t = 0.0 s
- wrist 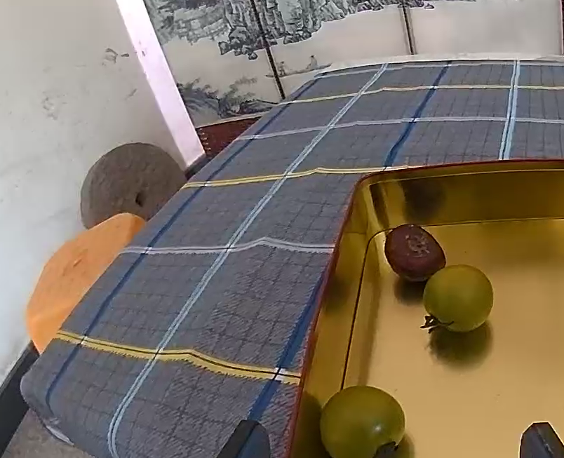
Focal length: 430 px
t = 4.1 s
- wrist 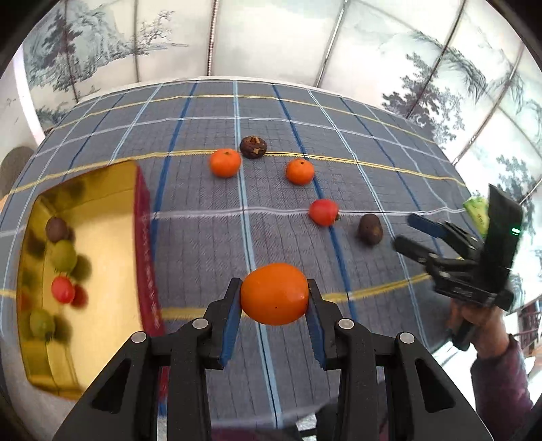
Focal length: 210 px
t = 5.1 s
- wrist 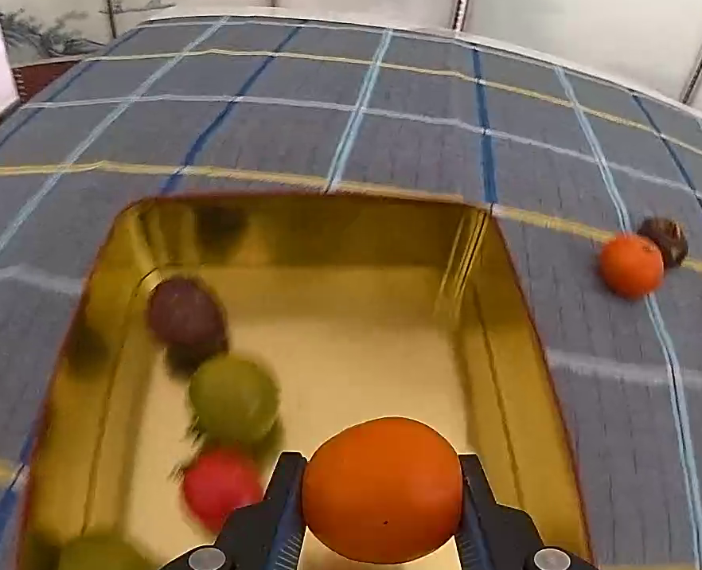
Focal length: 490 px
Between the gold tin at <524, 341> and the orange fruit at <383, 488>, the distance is 108mm.
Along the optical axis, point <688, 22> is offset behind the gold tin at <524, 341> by 497mm.
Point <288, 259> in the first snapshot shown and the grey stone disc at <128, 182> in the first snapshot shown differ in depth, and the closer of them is point <288, 259> in the first snapshot shown.
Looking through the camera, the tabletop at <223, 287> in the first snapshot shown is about 316mm away.
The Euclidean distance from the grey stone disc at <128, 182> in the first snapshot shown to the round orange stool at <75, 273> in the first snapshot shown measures 819mm.
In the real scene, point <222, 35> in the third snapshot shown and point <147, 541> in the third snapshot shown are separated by 522mm, point to point.
